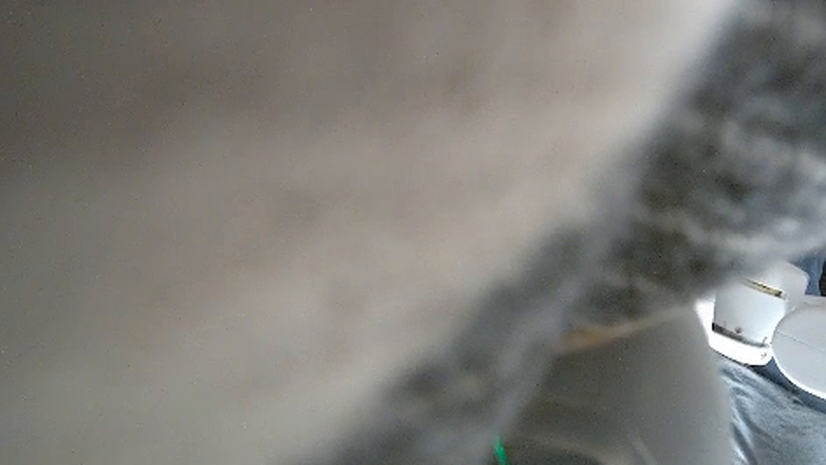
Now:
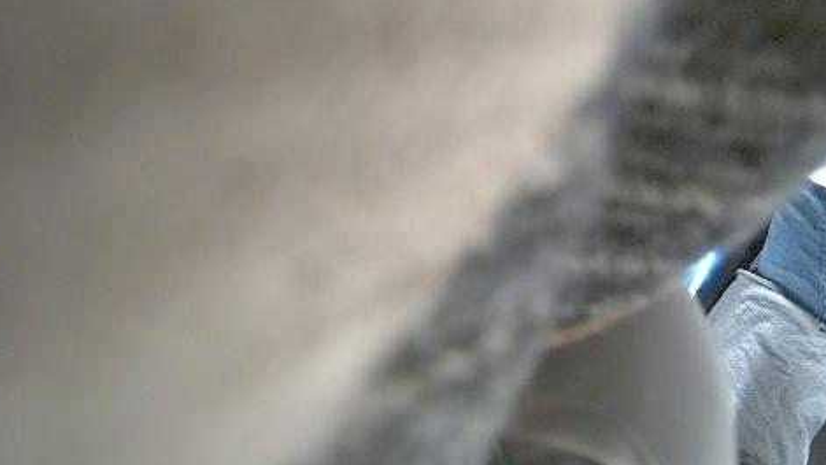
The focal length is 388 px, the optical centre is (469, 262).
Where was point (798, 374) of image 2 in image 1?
[786, 449]
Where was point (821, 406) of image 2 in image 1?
out of view
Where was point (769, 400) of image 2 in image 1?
out of view
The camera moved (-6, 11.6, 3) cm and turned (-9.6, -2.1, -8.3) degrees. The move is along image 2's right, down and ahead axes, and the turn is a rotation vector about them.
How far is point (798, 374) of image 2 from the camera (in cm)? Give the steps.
In image 1: (786, 449)
Lens distortion: small, but non-square pixels can throw off triangulation
Depth by eye: about 99.2 cm
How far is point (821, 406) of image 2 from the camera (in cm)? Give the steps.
In image 1: out of view, so can't triangulate
Depth by eye: about 98.0 cm
